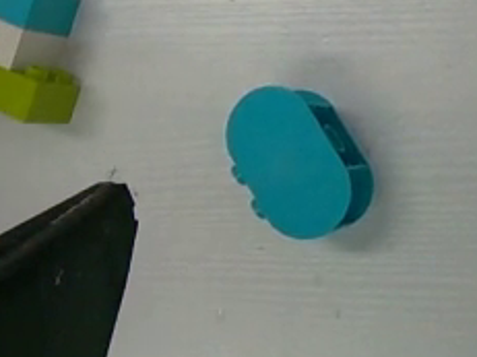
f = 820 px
Query: If I put my fingers on the left side of the teal oval lego at column 302, row 168, from the camera's view, are they between the teal oval lego at column 302, row 168 and the green brick at column 32, row 95?
Result: Yes.
Query: After rotating the image 180 degrees, would the green brick at column 32, row 95 be shown lower than the teal oval lego at column 302, row 168?
Result: Yes.
Query: If a scanner read this picture from top to bottom, which of the teal oval lego at column 302, row 168 or the green brick at column 32, row 95 would get scanned last?
Result: The teal oval lego.
Query: After spinning the image half a turn, is the green brick at column 32, row 95 on the right-hand side?
Result: Yes.
